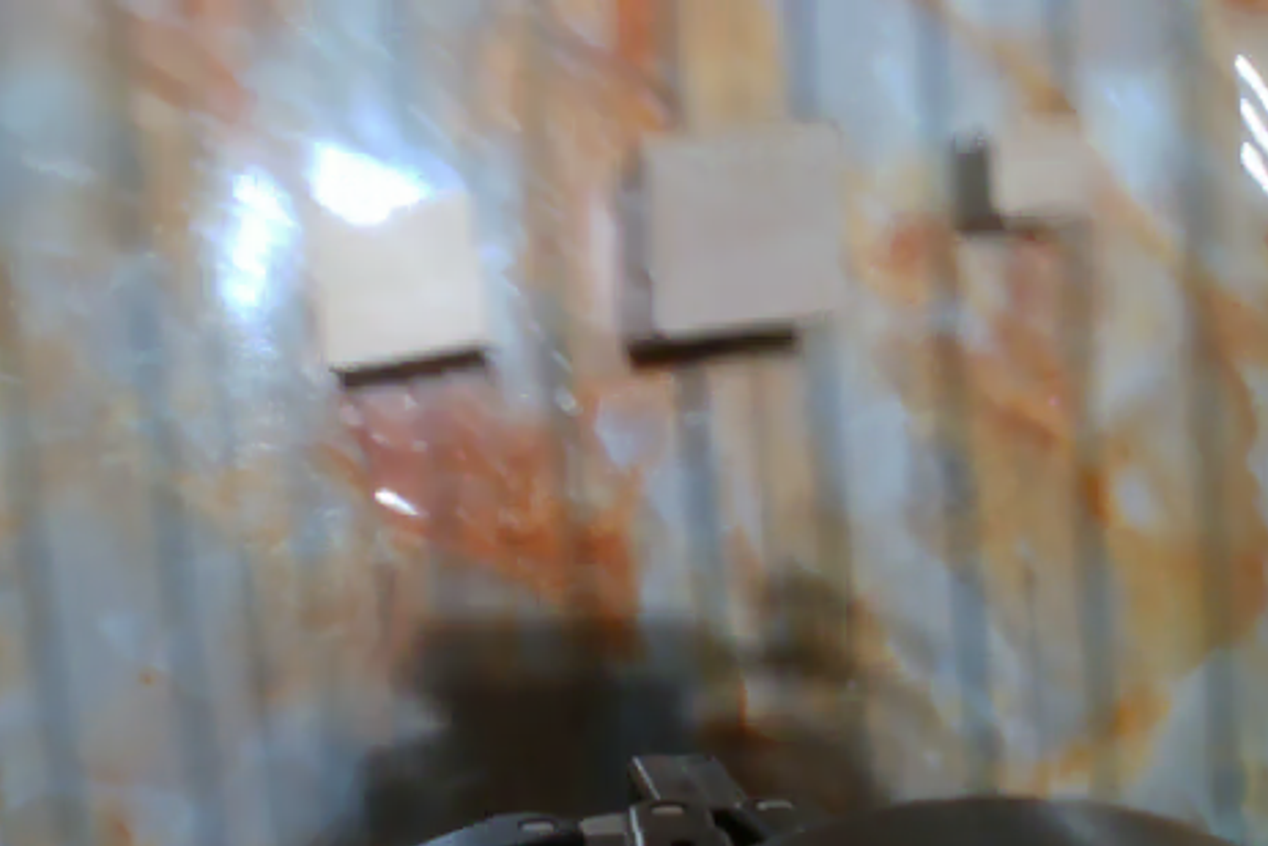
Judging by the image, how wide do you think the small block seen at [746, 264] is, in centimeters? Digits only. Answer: 5.6
